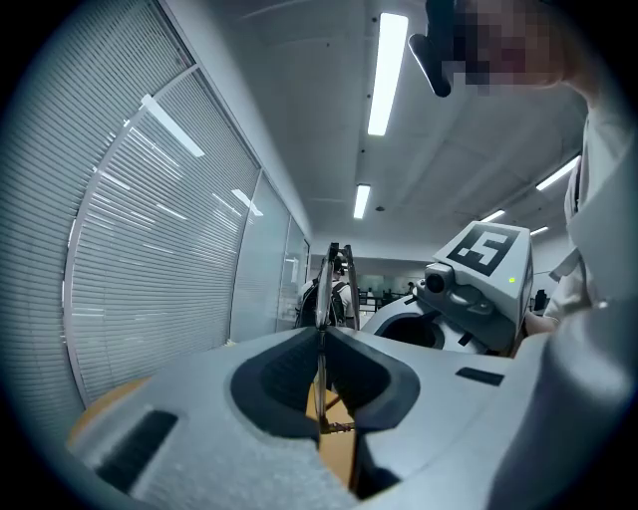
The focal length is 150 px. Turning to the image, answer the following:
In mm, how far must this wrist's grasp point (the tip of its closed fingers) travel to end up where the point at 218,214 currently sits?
1140

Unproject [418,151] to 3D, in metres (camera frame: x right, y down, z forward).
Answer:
(1.792, -1.842, 2.118)

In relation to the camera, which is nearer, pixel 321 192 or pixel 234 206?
pixel 234 206

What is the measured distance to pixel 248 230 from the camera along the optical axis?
132.3 cm

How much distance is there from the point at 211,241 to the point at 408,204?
14.221 feet

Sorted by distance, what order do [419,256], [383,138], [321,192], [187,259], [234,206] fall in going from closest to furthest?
[187,259]
[234,206]
[383,138]
[321,192]
[419,256]

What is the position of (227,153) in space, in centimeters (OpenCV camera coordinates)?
(-68.0, -74.8, 90.3)

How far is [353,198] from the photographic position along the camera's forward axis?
3.560m

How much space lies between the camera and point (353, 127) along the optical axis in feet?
6.149

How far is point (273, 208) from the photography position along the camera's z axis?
181.3 cm

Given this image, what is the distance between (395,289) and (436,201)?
3203mm

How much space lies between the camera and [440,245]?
397.1cm

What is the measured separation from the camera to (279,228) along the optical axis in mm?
2056

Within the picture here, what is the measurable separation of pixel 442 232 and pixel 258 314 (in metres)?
5.374

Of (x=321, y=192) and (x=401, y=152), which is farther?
(x=321, y=192)

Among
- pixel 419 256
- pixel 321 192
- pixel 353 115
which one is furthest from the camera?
pixel 419 256

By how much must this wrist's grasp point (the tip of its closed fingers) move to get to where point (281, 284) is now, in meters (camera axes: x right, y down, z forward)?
(-0.583, 0.424, 2.154)

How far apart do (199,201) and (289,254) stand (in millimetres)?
1829

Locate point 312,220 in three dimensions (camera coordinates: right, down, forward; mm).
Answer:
(-181, -954, 4267)

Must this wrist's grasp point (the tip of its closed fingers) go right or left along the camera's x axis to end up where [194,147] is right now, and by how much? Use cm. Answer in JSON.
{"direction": "left", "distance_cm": 73.0}

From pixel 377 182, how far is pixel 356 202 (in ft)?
3.073

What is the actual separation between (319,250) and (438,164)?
3526 millimetres

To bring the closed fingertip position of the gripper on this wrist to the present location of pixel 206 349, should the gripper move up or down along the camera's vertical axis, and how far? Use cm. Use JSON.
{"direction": "down", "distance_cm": 62.6}

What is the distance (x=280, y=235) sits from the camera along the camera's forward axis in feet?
6.943

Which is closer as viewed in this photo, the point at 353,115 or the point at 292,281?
the point at 353,115

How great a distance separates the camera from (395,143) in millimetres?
2093

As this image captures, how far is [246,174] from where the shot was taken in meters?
1.186
